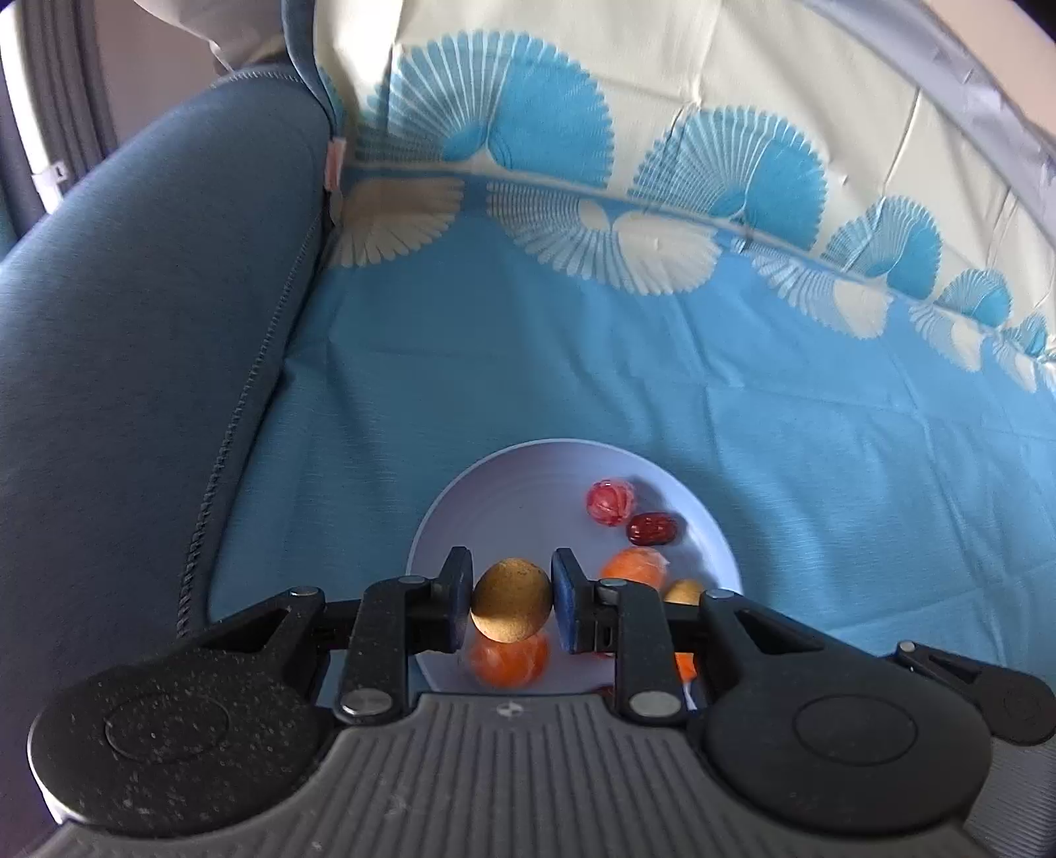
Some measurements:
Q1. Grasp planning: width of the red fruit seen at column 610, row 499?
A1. 3.0 centimetres

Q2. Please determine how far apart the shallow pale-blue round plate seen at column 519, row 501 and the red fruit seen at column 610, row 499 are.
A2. 5.7 centimetres

